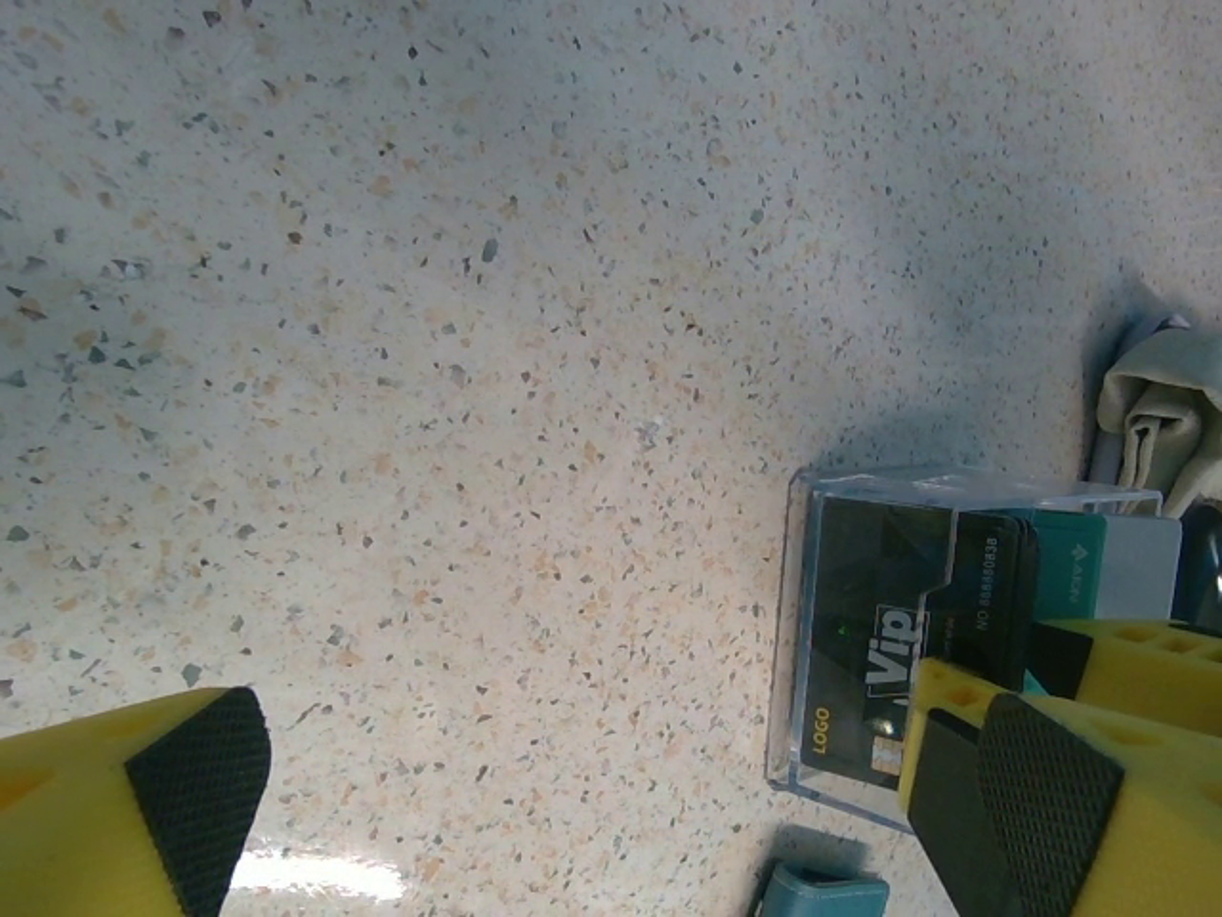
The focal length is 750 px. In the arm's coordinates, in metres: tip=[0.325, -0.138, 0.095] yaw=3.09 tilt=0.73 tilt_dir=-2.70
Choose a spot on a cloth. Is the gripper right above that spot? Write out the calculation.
Cloth: at (1159, 400)
Going straight down, the gripper lands at: (379, 569)
Offset right in the image ≈ 0.337 m
Offset up in the image ≈ 0.023 m
Image right, in the arm's axes = (cos(yaw), sin(yaw)) = (cos(3.09), sin(3.09)) = (-0.999, 0.052)
Image up, in the arm's axes = (-sin(yaw), cos(yaw)) = (-0.052, -0.999)
Move = offset right × image right + offset up × image up = 0.337 × (-0.999, 0.052) + 0.023 × (-0.052, -0.999) = (-0.338, -0.005) m
Goal = tip + move = (0.325, -0.138) + (-0.338, -0.005) = (-0.013, -0.143) m
Length of the move = √((-0.338)² + (-0.005)²) = 0.338 m
Lined up (within 0.02 m)? 0.338 ≥ 0.02, so no
